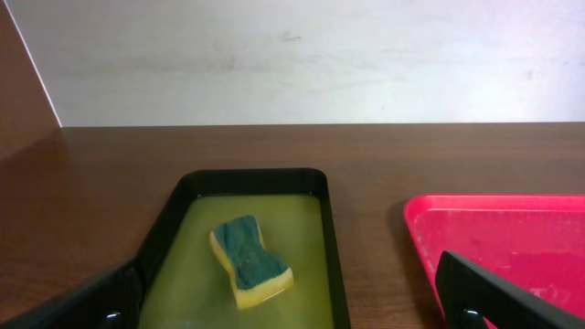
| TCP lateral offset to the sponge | left 28 mm |
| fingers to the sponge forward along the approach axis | 121 mm |
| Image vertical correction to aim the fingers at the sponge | down |
